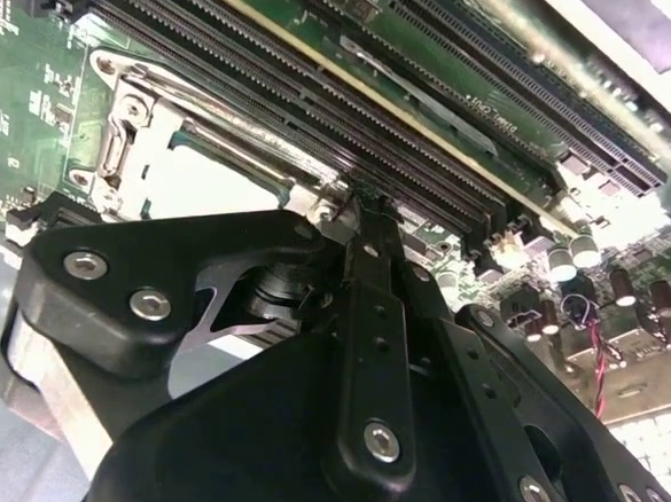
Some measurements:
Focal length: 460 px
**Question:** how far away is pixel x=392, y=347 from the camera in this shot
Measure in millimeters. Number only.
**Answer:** 82

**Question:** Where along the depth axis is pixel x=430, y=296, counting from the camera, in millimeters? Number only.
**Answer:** 114

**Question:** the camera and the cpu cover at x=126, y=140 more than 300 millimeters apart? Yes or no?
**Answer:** no

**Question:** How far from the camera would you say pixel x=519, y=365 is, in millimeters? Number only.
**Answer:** 104

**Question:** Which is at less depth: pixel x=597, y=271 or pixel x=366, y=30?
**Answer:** pixel x=366, y=30

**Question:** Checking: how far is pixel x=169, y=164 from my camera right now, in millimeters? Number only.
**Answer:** 150

